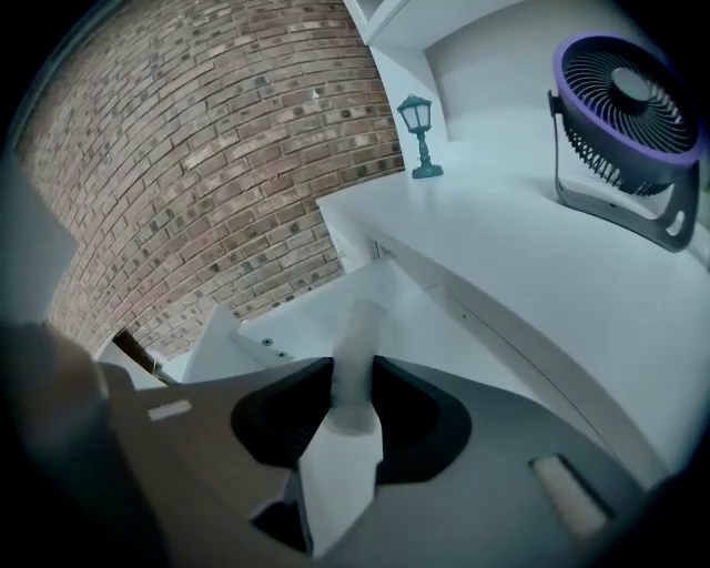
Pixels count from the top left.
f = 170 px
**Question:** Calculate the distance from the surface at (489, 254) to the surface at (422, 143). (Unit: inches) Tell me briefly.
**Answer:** The 3D distance between the surface at (489, 254) and the surface at (422, 143) comes to 13.9 in.

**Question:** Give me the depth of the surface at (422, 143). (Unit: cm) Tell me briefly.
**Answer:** Seen from the camera, the surface at (422, 143) lies at a depth of 30.2 cm.

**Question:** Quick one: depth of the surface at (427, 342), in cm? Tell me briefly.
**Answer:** In this image, the depth of the surface at (427, 342) is roughly 18.9 cm.

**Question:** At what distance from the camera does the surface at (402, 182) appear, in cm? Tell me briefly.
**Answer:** Along the camera's viewing axis, the surface at (402, 182) is 36.6 cm out.

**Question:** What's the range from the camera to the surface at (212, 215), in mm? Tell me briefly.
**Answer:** The camera sees the surface at (212, 215) at a depth of 504 mm.

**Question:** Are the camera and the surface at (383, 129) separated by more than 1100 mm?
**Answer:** No

